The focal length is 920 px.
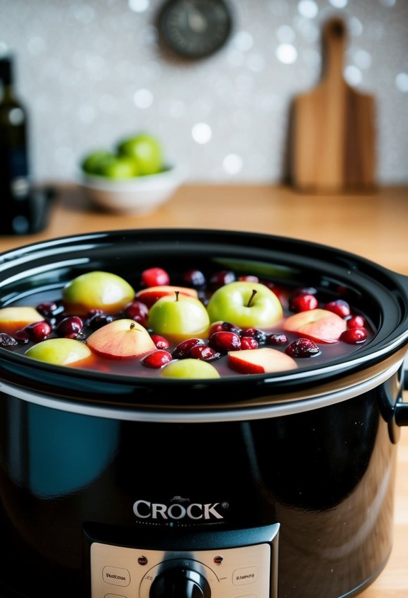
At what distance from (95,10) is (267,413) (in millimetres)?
1951

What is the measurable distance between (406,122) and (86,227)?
978 millimetres

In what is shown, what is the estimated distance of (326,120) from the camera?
2.45 m

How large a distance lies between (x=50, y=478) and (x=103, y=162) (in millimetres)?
1545

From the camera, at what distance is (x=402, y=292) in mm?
828

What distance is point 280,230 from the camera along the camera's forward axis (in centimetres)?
208

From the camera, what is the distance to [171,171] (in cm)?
219

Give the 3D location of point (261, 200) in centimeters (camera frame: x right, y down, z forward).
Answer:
(15, -25, 236)

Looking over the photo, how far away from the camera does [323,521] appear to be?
28.0 inches

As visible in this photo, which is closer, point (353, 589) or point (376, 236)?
point (353, 589)

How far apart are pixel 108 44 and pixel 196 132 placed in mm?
330

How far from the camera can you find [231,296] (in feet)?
2.96

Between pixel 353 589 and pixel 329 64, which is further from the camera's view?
pixel 329 64

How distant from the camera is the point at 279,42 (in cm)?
243

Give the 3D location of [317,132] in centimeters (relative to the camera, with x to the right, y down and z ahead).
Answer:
(30, -44, 245)

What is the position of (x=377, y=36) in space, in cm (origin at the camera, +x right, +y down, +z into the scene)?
(46, -70, 244)

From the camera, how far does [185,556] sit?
67cm

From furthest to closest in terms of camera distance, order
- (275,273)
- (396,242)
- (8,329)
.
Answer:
(396,242) → (275,273) → (8,329)

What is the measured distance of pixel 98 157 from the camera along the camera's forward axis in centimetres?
218

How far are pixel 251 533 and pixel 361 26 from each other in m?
2.01

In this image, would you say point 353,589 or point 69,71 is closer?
point 353,589

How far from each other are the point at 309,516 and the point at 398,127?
197 centimetres

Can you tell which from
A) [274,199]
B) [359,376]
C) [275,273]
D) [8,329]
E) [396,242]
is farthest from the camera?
[274,199]
